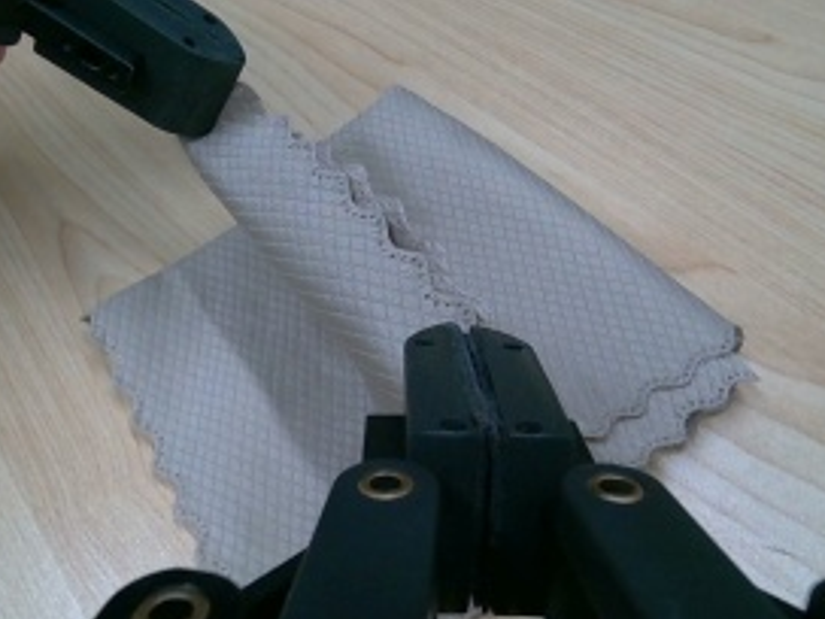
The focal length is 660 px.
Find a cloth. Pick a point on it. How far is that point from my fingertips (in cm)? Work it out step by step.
Where the fingertips would meet: at (460, 399), depth: about 11.2 cm
Cloth: at (238, 371), depth: about 17.4 cm
Forward = object depth - fingertip depth = 17.4 - 11.2 = 6.2 cm
Right of the fingertips: about -5.4 cm
Down from the fingertips: about -0.4 cm
Distance = sqrt(forward^2 + right^2 + down^2) = sqrt(6.2^2 + (-5.4)^2 + (-0.4)^2) = 8.2 cm
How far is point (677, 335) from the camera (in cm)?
15.0
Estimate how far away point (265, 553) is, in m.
0.144
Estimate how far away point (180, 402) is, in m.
0.171
